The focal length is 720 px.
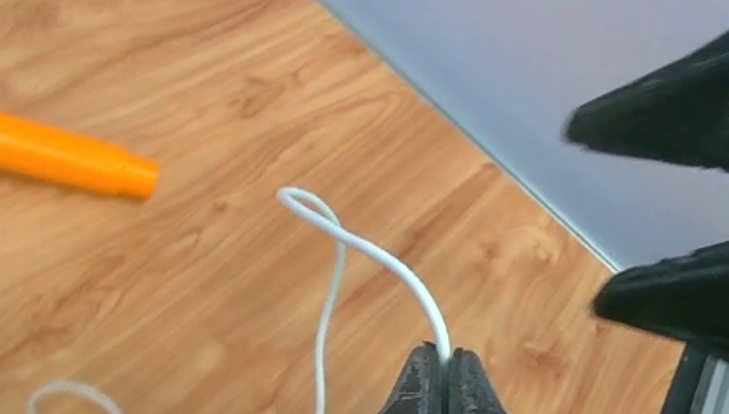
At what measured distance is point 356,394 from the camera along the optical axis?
471mm

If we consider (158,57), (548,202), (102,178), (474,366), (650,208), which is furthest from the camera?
(548,202)

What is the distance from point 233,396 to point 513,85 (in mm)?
453

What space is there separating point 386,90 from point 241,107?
15.4cm

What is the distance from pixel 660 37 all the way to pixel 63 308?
530 millimetres

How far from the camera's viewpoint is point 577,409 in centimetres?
54.3

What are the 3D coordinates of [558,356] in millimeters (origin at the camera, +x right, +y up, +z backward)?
(160, -123, -570)

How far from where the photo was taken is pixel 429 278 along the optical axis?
563 millimetres

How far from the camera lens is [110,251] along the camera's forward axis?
1.521 feet

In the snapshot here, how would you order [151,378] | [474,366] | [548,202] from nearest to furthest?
1. [474,366]
2. [151,378]
3. [548,202]

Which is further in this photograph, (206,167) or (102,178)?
(206,167)

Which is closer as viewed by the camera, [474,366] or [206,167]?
[474,366]

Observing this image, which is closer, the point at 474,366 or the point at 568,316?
the point at 474,366

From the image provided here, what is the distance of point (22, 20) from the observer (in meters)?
0.55

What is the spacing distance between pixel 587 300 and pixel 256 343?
31.6cm

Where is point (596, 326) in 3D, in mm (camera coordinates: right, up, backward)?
(207, -106, -613)

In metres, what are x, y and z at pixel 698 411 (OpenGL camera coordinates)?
(0.305, -0.186, -0.610)

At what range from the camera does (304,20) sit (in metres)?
0.69

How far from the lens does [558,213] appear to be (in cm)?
77.3

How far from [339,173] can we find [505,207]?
16.6cm

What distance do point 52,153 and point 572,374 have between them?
0.41 m

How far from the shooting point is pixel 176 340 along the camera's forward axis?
0.44m

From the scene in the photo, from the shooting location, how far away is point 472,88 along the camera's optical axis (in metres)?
0.77
